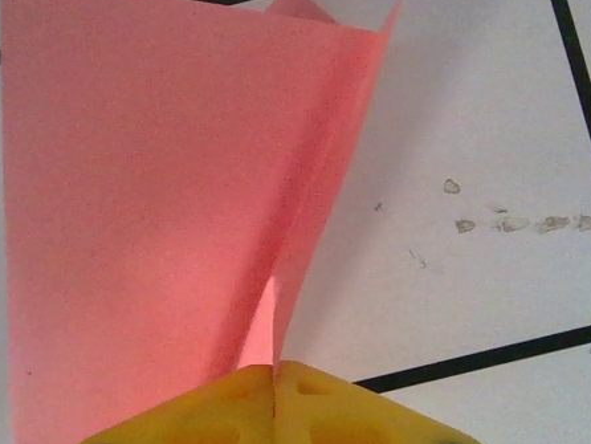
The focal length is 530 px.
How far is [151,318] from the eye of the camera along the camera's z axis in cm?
12.4

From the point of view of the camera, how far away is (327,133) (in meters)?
0.125

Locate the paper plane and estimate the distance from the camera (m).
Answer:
(155,182), 0.124 m

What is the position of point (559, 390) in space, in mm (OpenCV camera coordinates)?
(62, 39, 128)

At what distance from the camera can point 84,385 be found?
124mm

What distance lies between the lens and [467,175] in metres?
0.128

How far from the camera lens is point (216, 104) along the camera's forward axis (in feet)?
0.407

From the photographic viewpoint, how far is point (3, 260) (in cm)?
12.4

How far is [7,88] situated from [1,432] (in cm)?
8.5

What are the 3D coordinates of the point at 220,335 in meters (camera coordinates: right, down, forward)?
(-0.018, 0.027, 0.124)

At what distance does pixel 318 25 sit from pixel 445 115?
38 mm

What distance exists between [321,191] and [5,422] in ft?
0.311

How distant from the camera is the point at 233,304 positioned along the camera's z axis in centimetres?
12.4

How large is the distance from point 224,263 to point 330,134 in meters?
0.040

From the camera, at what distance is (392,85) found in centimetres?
12.8
